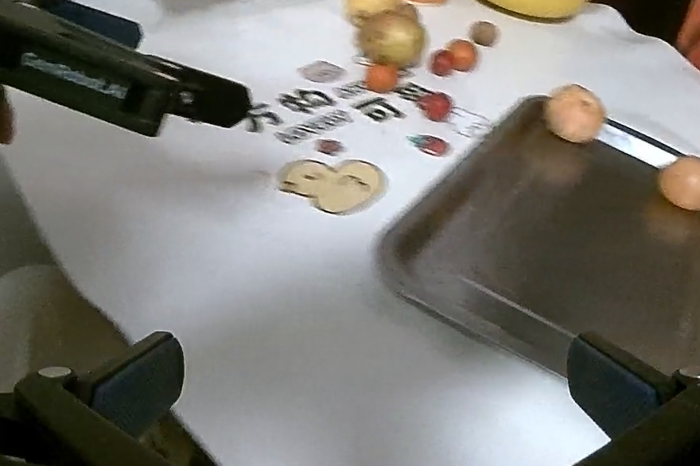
How wide is the round brown fruit at pixel (573,110) where the fingers would close on it in centimeters?

5.0 centimeters

The metal tray at pixel (547,240) to the round brown fruit at pixel (573,110), how far in centimeters?

13.7 centimeters

Let me know the depth of the round brown fruit at pixel (573,110). Report lengths in centimeters.

46.7 centimeters

